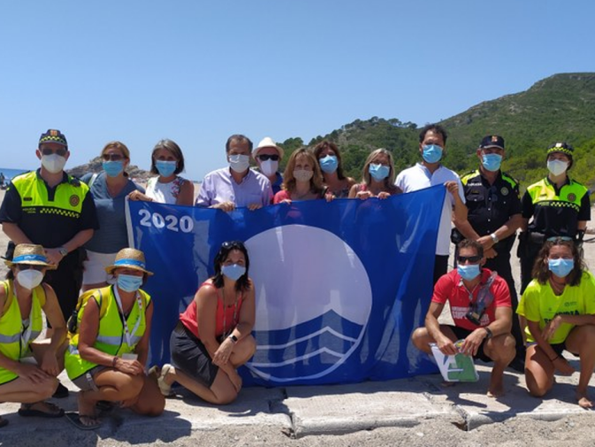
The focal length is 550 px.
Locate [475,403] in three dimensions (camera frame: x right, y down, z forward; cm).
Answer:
(157, 159, 485)

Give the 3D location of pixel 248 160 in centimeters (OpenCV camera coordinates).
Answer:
(-48, -62, 554)

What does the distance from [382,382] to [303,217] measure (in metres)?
1.78

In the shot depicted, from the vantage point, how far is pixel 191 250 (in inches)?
211

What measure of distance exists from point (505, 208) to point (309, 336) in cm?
240

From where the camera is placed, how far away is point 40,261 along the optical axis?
4194mm

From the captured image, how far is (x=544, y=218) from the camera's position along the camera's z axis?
226 inches

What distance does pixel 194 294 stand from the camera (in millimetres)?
5391

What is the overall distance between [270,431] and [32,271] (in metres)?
2.16

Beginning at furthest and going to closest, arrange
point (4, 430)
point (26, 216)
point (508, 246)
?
1. point (508, 246)
2. point (26, 216)
3. point (4, 430)

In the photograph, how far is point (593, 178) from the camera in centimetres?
2497

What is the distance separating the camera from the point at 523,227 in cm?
587

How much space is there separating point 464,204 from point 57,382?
156 inches

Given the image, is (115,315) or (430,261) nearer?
(115,315)

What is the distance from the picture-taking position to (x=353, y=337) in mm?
5415

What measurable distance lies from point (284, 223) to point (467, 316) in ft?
6.29

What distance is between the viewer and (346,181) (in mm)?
5955

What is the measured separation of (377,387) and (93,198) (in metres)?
3.22

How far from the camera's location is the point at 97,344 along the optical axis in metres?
4.43

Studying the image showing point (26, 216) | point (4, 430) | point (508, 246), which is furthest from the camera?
point (508, 246)

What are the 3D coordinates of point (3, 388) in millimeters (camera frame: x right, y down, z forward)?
(-2167, 1211, 4159)

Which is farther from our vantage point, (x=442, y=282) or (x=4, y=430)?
(x=442, y=282)

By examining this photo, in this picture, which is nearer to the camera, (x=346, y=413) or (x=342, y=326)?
(x=346, y=413)
